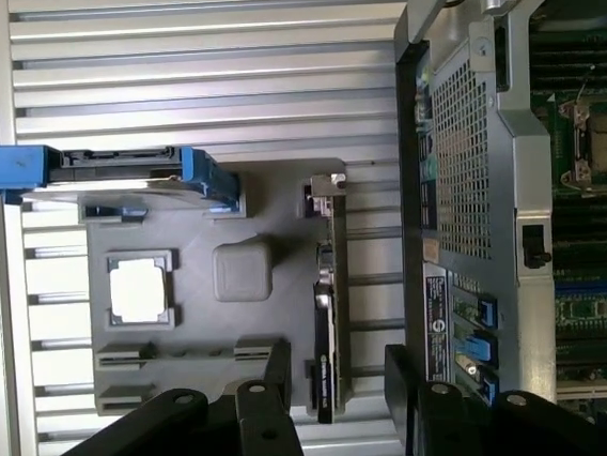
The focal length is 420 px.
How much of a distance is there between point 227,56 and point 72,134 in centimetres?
14.9

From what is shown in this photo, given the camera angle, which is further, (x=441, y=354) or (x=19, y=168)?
(x=441, y=354)

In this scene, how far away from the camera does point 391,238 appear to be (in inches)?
14.13

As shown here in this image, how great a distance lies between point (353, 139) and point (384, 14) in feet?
0.357

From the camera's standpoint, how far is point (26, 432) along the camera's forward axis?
365 millimetres

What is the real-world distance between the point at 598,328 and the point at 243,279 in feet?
0.998

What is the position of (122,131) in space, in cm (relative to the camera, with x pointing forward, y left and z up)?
(36.0, 15.6, 8.3)

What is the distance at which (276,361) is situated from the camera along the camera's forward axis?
0.432ft

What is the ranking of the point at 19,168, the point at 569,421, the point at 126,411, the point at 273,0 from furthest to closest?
1. the point at 273,0
2. the point at 126,411
3. the point at 19,168
4. the point at 569,421

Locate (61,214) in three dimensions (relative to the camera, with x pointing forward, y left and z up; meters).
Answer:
(0.361, 0.208, 0.011)

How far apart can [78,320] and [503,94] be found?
36.3cm

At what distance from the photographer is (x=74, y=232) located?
1.182ft

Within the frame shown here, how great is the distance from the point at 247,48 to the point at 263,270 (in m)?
0.227

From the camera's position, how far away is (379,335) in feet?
1.182

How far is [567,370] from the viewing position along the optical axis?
0.338m

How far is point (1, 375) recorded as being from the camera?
0.361m

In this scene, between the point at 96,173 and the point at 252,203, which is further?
the point at 252,203

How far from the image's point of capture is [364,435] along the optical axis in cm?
36.3

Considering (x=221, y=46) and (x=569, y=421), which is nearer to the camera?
(x=569, y=421)

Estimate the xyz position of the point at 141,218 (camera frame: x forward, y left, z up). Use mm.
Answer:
(349, 134, 8)

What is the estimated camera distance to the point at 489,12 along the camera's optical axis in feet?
0.648

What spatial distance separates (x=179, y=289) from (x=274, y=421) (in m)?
0.282

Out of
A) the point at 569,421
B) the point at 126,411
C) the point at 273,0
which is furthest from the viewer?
the point at 273,0
